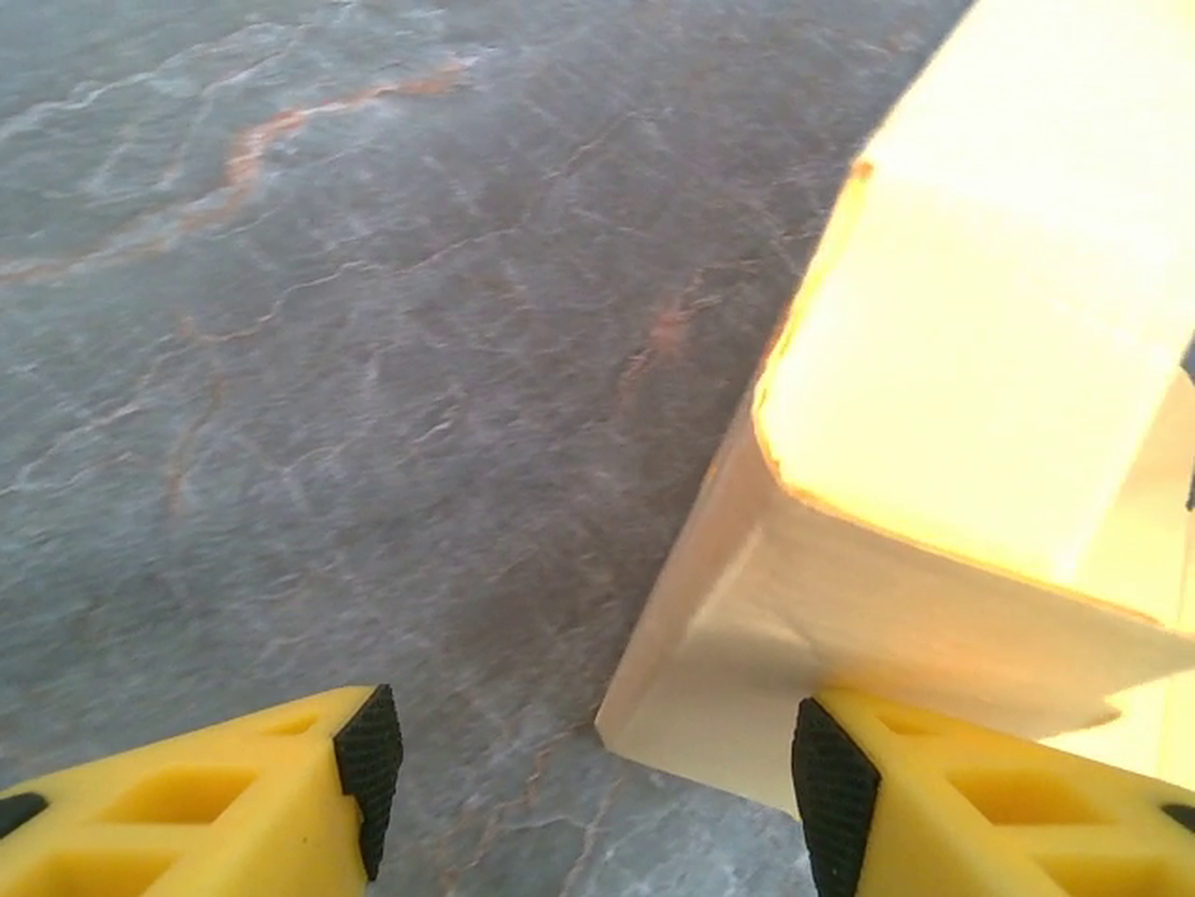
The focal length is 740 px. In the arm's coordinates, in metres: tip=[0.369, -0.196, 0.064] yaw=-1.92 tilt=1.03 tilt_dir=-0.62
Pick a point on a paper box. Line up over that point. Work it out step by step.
Paper box: at (934, 412)
Spot straight below the gripper: (487, 767)
Error right in the picture ≈ 0.015 m
Error up in the picture ≈ 0.021 m
Picture right, in the arm's axes = (cos(yaw), sin(yaw)) = (cos(-1.92), sin(-1.92)) = (-0.342, -0.940)
Picture up, in the arm's axes = (-sin(yaw), cos(yaw)) = (0.940, -0.342)
Move = error right × picture right + error up × picture up = 0.015 × (-0.342, -0.940) + 0.021 × (0.940, -0.342) = (0.015, -0.021) m
Goal = tip + move = (0.369, -0.196) + (0.015, -0.021) = (0.384, -0.217) m
Distance to move = √(0.015² + (-0.021)²) = 0.026 m
Already lined up (within 0.02 m)? 0.026 ≥ 0.02, so no
